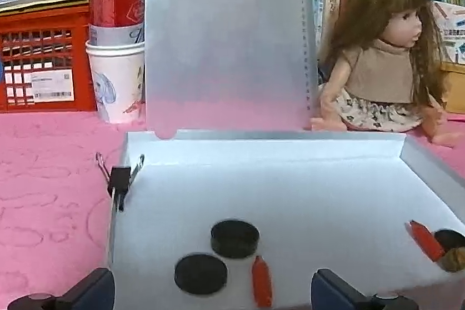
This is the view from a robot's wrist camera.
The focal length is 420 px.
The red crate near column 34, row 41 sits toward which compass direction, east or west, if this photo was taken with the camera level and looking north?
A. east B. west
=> B.
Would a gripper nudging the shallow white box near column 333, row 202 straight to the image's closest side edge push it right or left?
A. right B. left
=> A.
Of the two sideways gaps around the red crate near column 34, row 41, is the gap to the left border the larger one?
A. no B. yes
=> A.
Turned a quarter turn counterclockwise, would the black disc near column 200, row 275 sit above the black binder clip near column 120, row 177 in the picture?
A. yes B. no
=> A.
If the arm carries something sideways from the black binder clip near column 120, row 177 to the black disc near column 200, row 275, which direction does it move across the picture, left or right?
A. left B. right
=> B.
